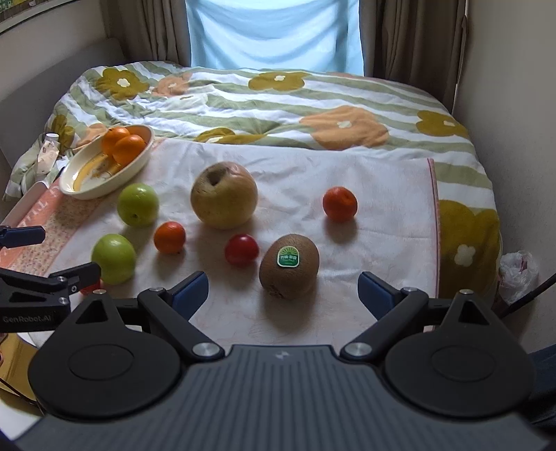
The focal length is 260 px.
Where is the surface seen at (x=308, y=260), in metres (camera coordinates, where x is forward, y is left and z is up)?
(0.217, -0.024, -0.039)

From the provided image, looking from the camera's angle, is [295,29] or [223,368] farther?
[295,29]

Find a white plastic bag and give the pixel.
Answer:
(518, 270)

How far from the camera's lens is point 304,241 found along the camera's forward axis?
230 millimetres

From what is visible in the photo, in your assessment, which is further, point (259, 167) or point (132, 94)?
point (132, 94)

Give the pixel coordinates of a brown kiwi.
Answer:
[289, 265]

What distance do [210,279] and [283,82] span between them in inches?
39.75

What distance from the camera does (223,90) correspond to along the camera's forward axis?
1.030 meters

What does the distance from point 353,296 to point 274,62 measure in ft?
5.178

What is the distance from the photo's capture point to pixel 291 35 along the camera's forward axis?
128.0 centimetres

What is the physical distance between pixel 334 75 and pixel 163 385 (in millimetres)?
1308

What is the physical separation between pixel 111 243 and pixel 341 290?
0.233 metres

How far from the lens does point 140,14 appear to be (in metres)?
1.098

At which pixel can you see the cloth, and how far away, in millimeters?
(347, 173), 340 millimeters

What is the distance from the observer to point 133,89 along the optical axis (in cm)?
110.4

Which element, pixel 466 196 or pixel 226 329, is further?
pixel 466 196

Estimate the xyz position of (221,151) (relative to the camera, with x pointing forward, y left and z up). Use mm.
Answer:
(389, 93, 99)

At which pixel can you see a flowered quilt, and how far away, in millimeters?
[278,104], 907 millimeters

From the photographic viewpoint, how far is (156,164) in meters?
0.382

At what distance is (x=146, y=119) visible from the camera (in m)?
0.955

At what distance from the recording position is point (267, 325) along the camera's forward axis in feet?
0.687
